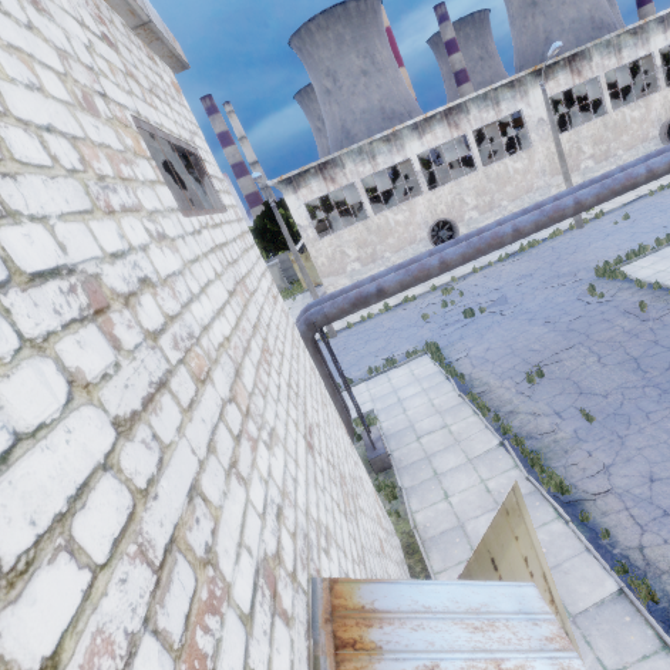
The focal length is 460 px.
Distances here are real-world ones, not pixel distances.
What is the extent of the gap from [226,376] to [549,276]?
870 inches

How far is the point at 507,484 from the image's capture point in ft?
36.6

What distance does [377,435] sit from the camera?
14.6 metres

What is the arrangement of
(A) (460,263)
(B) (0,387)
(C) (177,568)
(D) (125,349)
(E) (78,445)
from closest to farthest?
(B) (0,387), (E) (78,445), (C) (177,568), (D) (125,349), (A) (460,263)

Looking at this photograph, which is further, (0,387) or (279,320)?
(279,320)

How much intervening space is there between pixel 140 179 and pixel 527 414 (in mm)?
12453

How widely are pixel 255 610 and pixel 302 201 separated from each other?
29.5 meters

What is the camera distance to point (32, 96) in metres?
2.65

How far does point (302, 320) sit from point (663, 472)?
918 cm

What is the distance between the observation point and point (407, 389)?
17945mm

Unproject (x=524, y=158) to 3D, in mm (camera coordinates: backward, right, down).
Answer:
(-30225, 13120, -12212)

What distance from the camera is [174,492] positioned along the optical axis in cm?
232

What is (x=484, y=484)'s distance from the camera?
11484 mm

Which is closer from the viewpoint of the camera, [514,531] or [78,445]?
[78,445]

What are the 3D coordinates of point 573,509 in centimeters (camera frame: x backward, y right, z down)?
(-963, 519, 377)

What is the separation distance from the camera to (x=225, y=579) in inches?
96.0

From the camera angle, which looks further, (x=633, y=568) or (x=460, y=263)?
(x=460, y=263)

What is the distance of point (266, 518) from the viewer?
11.0 feet

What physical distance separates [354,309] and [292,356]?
5.26m

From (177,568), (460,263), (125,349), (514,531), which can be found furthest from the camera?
(460,263)

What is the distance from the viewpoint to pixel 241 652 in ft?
7.51

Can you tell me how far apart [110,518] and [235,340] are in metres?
2.83

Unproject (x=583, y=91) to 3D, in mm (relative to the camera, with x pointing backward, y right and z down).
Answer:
(-51291, 29666, -28964)
